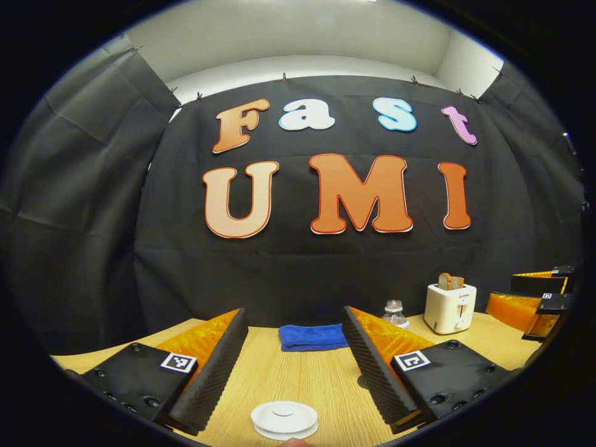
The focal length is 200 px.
(1) is the surface at <230, 269> further away than 100 cm from cam
(Y/N)
Solution: N
(2) Please report the distance between the lens and the surface at <133, 239>. A rough figure will do.
Solution: About 63 cm from the camera.
(3) How far does the surface at <274, 139> lie from the point of view of this shot? A rough figure will do.
Solution: 75 cm, roughly.
(4) what is the distance from camera to the surface at <329, 319> minus the distance to the surface at <316, 333>
A rough figure will do.
Solution: 9 cm more distance.
(5) Range to the surface at <445, 189>? A rough figure will do.
Solution: I'd estimate 58 cm.
(6) Report the depth value at the surface at <382, 161>. A rough figure will do.
Solution: I'd estimate 64 cm.
